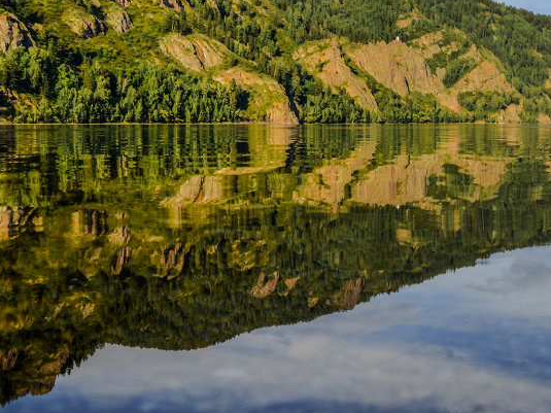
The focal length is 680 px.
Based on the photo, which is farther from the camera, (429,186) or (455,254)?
(429,186)

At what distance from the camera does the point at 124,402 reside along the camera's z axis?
10005mm

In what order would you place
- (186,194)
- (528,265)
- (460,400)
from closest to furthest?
1. (460,400)
2. (528,265)
3. (186,194)

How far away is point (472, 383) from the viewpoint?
9803mm

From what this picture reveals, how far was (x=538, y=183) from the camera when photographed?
35.9 m

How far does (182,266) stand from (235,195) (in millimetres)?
14344

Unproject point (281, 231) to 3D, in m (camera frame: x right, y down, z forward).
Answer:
(0.27, 0.78, 22.43)

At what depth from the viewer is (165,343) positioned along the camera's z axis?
41.0 feet

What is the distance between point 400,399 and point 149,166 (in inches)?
1624

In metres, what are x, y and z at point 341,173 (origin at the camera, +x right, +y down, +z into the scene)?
(4.35, -2.15, 43.95)

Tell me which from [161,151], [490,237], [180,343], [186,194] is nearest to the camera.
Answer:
[180,343]

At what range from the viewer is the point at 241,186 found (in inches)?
1398

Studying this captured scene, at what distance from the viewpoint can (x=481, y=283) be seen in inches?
614

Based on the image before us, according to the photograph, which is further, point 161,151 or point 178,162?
point 161,151

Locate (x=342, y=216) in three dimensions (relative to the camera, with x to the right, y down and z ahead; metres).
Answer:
(2.53, 0.37, 25.24)

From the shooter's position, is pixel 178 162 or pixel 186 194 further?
pixel 178 162

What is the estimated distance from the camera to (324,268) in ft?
57.8

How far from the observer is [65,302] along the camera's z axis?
14994 millimetres

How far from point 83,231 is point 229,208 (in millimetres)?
6365

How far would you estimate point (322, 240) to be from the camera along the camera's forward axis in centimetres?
2094

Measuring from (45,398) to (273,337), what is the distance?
382 centimetres

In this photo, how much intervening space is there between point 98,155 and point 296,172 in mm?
24595

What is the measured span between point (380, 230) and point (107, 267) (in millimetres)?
8938
